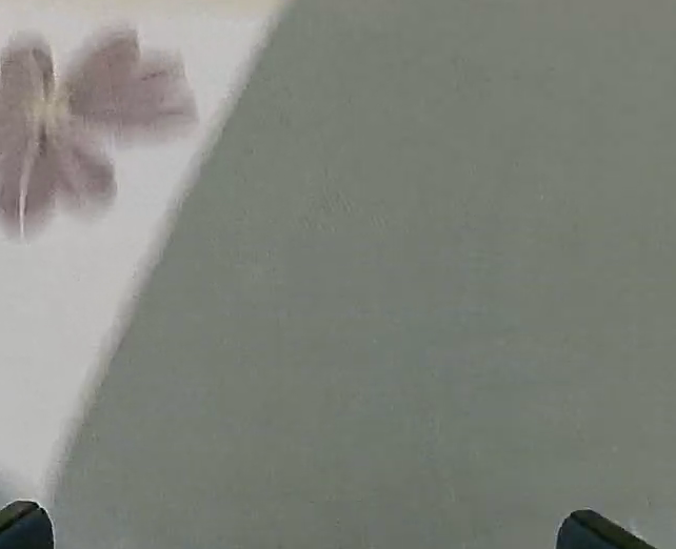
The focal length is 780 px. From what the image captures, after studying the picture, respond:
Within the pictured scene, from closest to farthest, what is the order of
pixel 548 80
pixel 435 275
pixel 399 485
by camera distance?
pixel 399 485
pixel 435 275
pixel 548 80

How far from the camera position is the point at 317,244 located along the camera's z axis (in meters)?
0.249

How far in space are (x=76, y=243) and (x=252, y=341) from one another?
71 millimetres

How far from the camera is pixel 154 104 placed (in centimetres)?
28.4

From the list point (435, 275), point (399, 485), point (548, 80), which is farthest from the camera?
point (548, 80)

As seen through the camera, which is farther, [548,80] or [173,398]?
[548,80]

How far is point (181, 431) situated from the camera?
8.40 inches

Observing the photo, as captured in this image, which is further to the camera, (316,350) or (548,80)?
(548,80)

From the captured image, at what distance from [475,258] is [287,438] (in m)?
0.084

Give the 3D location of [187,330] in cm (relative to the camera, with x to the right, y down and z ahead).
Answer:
(-4.5, 1.7, 23.2)

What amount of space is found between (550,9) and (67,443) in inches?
10.24

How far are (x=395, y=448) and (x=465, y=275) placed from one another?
6.2cm

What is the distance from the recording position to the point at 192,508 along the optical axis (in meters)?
0.201

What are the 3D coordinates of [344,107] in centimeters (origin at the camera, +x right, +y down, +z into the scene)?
(0.3, -6.1, 28.3)

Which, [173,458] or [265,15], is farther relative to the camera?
[265,15]

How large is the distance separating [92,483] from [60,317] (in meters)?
0.057

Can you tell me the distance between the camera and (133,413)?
21.6 centimetres

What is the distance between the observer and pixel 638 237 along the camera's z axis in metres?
0.254

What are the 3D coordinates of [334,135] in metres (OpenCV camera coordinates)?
(-0.001, -0.049, 0.275)

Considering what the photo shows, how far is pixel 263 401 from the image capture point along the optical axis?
0.219 metres

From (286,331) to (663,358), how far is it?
117 millimetres

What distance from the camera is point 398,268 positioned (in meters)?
0.244

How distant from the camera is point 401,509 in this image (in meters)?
0.202
